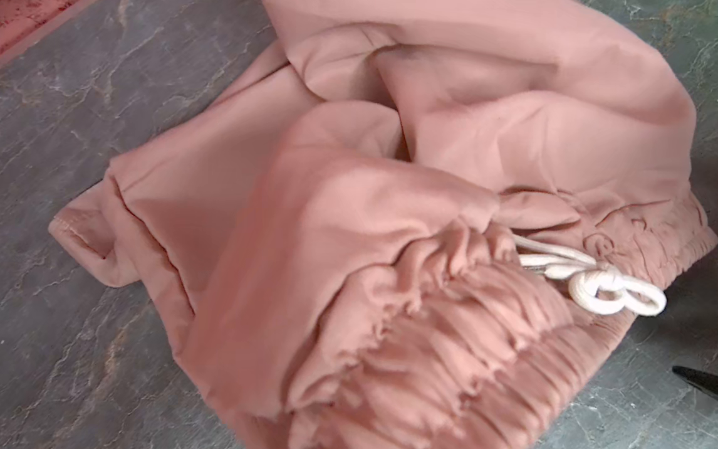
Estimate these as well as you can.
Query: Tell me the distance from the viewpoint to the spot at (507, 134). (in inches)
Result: Looks like 7.9 inches.
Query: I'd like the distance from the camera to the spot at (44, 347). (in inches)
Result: Maybe 12.2 inches.
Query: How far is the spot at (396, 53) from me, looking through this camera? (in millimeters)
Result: Roughly 235 millimeters from the viewpoint.
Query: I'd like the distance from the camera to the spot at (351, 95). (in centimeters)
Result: It's about 26.6 centimeters away.
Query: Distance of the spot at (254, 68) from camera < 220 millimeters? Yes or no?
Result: No
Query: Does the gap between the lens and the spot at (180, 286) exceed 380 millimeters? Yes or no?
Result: No
